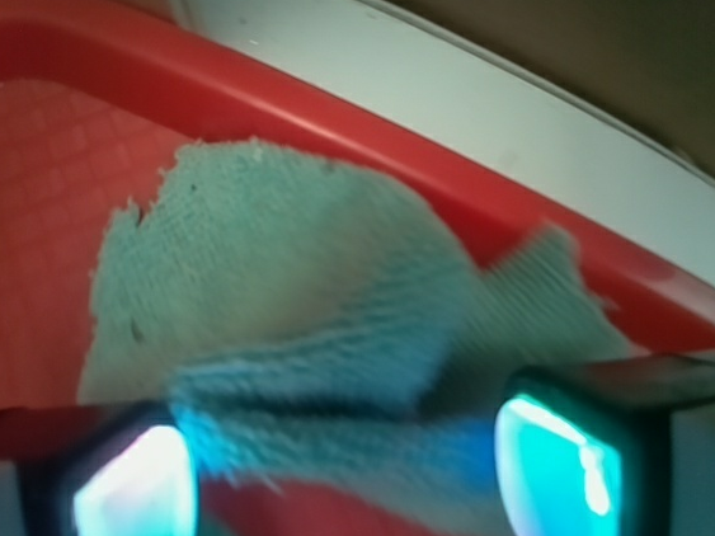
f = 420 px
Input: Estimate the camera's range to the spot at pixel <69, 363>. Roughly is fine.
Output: approx. 3 in
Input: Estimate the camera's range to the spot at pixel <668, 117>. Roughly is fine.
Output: approx. 4 in
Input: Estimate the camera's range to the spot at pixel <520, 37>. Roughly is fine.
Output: approx. 4 in
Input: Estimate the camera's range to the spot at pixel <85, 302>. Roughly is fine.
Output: approx. 4 in
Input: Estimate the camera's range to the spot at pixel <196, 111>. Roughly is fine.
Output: approx. 4 in
